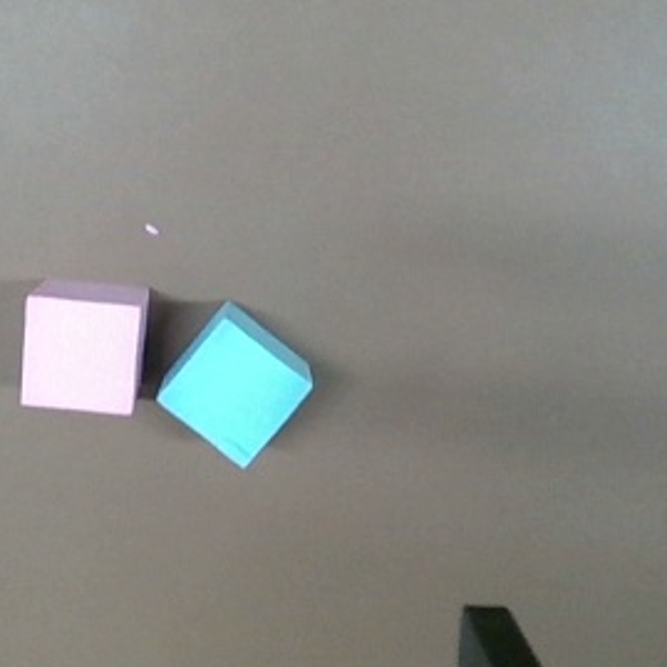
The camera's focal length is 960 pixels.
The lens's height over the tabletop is 558mm.
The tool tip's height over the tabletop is 406mm.
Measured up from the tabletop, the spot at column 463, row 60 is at 0mm.
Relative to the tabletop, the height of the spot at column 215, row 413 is 56mm.
